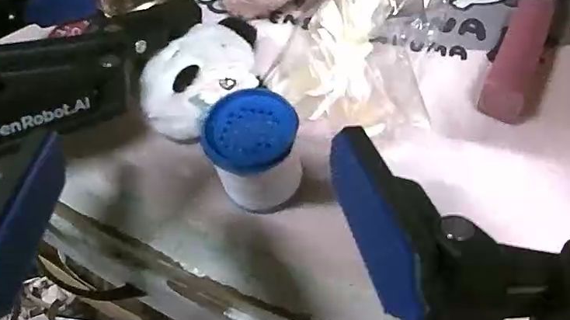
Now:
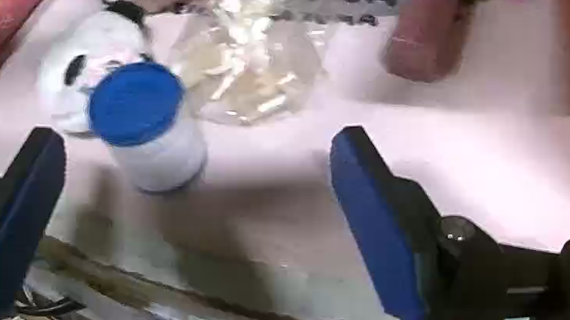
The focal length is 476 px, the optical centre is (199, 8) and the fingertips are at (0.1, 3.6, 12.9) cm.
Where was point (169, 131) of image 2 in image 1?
[285, 160]
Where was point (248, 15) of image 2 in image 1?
[352, 39]
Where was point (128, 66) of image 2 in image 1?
[246, 89]
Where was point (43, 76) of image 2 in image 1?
[149, 76]
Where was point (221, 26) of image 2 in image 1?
[323, 46]
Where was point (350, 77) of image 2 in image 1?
[442, 111]
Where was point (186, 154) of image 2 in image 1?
[291, 178]
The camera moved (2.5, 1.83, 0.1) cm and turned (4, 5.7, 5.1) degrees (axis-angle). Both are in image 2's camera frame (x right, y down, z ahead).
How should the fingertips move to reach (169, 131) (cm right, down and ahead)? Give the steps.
In image 1: (285, 160)
Lens distortion: small
Corrected for the turn = (285, 160) rotated by (-4, -5.7, -5.1) degrees = (253, 189)
Shift in x = 253 - 169 = 84 px
Pixels from centre = 253 - 199 = 54 px
Depth = (focal length × move right - pixels from centre × move ahead) / shift = (476 × 2.5 - 54 × 0.1) / 84 = (1190 - 5.4) / 84 = 1184.6 / 84 = 14.1 cm
Right of the camera = (x - centre x) × depth / focal length = (169 - 199) × 14.1 / 476 = -0.9 cm
Down from the camera = (y - centre y) × depth / focal length = (131 - 8) × 14.1 / 476 = 3.6 cm
From the fingertips = (right, down, depth) - fingertips = (-0.9, 3.6, 14.1) - (0.1, 3.6, 12.9) = (-1.0, 0.0, 1.2) cm
Between the fingers? maybe
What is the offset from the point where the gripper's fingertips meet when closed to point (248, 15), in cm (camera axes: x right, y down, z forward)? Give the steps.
In image 1: (352, 39)
Lens distortion: too large to triangulate
Depth by eye ≈ 19.3 cm
Right of the camera = (x - centre x) × depth / focal length = (248 - 199) × 19.3 / 476 = 2.0 cm
Down from the camera = (y - centre y) × depth / focal length = (15 - 8) × 19.3 / 476 = 0.3 cm
From the fingertips = (right, down, depth) - fingertips = (2.0, 0.3, 19.3) - (0.1, 3.6, 12.9) = (1.9, -3.3, 6.4) cm
Between the fingers? no
